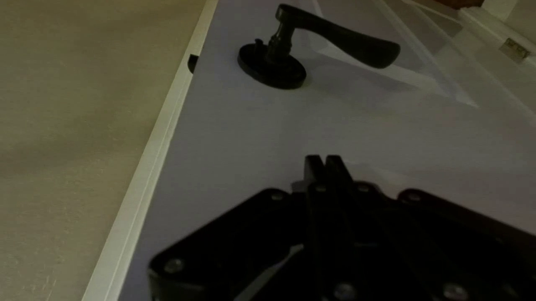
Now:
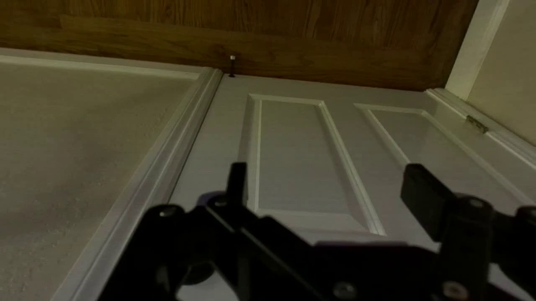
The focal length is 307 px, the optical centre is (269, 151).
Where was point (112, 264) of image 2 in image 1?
[165, 192]
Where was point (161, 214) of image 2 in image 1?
on the gripper
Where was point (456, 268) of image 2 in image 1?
on the gripper
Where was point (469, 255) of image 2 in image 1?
on the gripper
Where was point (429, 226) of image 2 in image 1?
on the gripper
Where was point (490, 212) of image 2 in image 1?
on the gripper
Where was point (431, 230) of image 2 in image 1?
on the gripper
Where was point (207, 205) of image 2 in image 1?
on the gripper
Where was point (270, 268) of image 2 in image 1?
on the gripper
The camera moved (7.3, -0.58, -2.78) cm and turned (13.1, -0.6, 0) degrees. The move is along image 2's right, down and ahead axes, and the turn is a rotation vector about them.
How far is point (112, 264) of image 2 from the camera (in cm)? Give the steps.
Same point in image 1: (165, 192)
Lens distortion: small
With the camera's turn undone = (165, 192) rotated by (-13.1, 0.6, 0) degrees = (163, 267)
Shift in x = 163 - 112 = 51 px
Pixels from centre = 163 - 269 = -106 px
Depth = (focal length * move right - pixels from centre * move ahead) / shift = (307 * 7.3 - (-106) * (-2.78)) / 51 = (2241.1 - 294.68) / 51 = 1946.42 / 51 = 38.2 cm
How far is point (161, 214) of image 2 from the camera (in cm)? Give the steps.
Same point in image 1: it moves with the camera, so can't triangulate
Estimated depth ~ 10.6 cm
